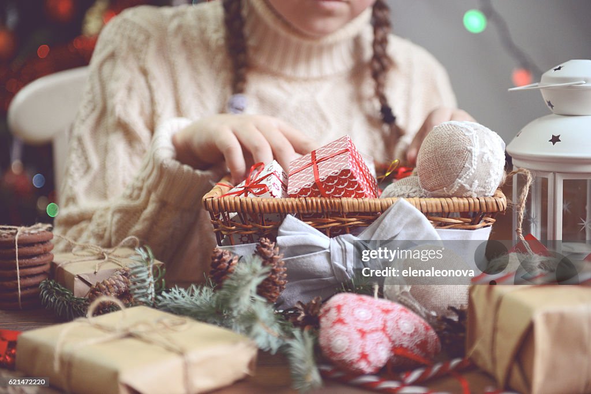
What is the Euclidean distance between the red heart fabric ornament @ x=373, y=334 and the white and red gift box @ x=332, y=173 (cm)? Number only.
17.7

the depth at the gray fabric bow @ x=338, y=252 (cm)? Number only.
73.4

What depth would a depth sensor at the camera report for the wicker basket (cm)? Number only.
74.1

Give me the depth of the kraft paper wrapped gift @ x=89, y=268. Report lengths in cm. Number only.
79.5

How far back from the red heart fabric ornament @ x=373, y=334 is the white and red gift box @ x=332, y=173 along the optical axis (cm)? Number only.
11.8

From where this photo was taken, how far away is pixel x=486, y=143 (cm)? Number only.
75.1

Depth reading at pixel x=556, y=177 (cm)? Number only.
75.0

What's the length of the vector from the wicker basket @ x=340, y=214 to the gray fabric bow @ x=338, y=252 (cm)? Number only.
3.5

